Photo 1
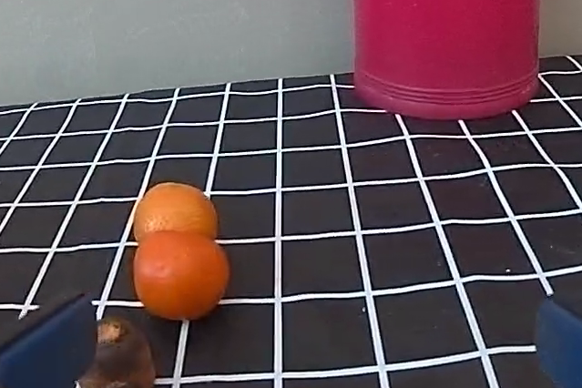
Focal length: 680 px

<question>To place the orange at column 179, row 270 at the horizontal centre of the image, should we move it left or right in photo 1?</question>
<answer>right</answer>
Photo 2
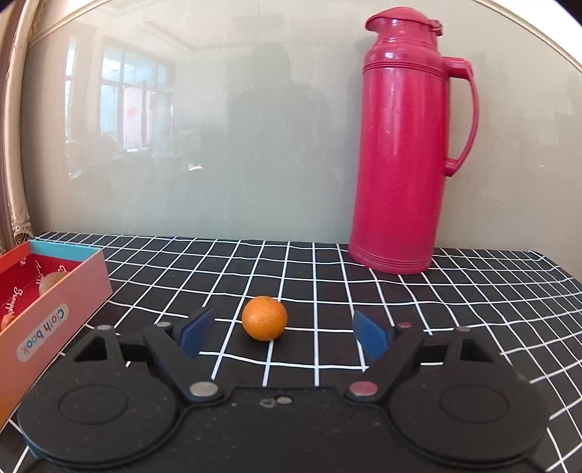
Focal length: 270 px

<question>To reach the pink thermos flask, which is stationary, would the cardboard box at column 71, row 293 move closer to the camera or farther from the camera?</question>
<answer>farther</answer>
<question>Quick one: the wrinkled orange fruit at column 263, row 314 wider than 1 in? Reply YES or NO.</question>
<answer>YES</answer>
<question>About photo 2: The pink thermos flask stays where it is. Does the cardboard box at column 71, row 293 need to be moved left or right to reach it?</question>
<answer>right</answer>
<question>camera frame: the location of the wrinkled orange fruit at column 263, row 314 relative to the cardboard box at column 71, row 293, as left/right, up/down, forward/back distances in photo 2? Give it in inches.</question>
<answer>right by 7.3, down by 0.4 and forward by 0.6</answer>
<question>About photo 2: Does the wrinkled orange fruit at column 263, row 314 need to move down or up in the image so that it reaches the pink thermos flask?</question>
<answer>up</answer>
